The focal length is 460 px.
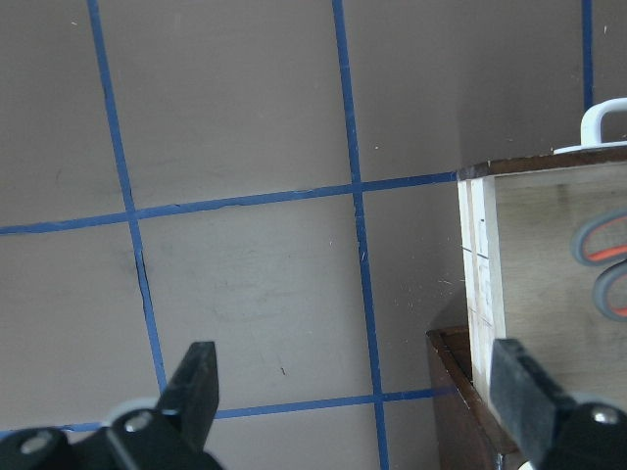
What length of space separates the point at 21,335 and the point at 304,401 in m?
0.324

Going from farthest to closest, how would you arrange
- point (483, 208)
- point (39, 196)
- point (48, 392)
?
point (48, 392) > point (39, 196) > point (483, 208)

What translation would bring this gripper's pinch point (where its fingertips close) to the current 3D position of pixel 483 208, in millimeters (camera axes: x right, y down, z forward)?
(101, -57, 157)

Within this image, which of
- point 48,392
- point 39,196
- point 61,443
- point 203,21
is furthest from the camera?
point 48,392

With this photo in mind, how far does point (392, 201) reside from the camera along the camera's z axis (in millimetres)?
478

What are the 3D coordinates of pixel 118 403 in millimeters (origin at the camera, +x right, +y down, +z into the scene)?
(-231, 193, 519)

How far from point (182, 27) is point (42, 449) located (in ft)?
1.469

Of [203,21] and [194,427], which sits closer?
[194,427]

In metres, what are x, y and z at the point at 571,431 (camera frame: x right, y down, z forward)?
(0.052, 0.041, 0.095)

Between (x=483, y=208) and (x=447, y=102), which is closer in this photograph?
(x=483, y=208)

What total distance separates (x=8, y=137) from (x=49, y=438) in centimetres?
48.7

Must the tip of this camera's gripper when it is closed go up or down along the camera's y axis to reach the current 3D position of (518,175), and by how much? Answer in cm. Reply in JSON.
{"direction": "up", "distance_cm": 8.4}

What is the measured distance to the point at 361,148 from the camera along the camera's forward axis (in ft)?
1.540

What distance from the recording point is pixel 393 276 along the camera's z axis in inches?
19.32

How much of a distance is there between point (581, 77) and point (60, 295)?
0.590 m

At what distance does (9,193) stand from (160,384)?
0.857 feet

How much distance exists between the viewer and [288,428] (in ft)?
1.711

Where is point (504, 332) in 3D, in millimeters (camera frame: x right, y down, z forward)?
(127, 69, 319)

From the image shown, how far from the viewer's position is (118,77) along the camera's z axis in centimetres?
46.1

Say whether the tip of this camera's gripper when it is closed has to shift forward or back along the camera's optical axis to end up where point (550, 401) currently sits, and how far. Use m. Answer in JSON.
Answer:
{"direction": "back", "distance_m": 0.052}

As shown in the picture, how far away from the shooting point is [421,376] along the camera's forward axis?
0.508 metres

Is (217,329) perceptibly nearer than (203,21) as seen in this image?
No

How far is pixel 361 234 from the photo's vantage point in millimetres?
484

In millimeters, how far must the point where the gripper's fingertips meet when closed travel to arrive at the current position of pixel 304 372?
371

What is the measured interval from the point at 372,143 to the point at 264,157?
113mm

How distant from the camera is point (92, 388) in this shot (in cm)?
51.6

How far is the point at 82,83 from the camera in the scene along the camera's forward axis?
46.3 cm
